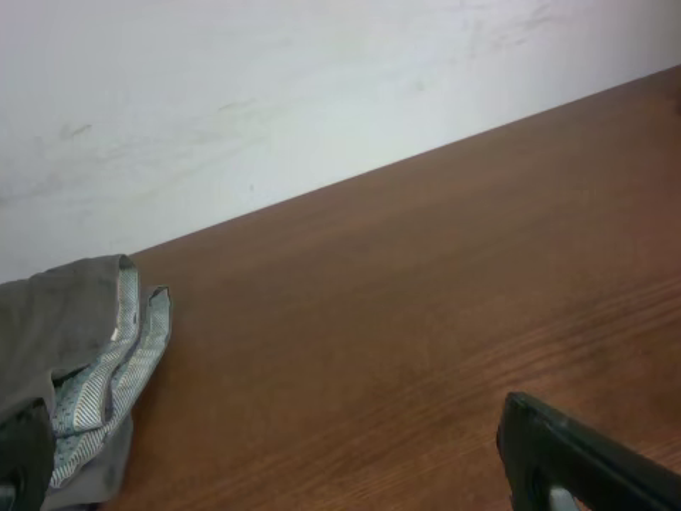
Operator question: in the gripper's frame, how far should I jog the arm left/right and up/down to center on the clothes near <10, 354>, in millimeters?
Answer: Left by 227 mm, down by 171 mm
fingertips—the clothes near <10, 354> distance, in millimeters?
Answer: Approx. 370 mm
